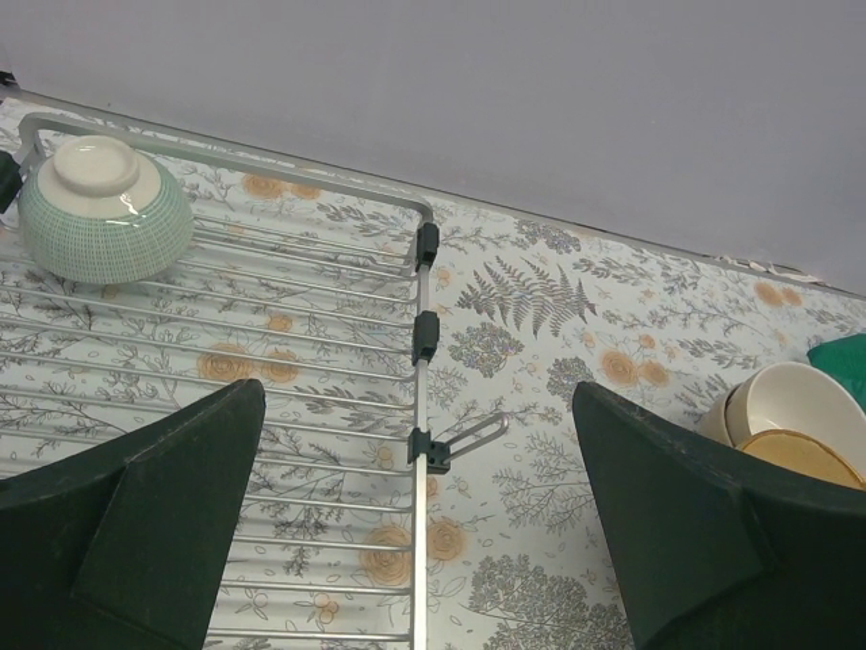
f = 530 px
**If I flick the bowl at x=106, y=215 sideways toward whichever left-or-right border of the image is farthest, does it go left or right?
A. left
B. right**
B

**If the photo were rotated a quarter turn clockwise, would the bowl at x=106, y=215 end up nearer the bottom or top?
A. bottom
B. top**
B

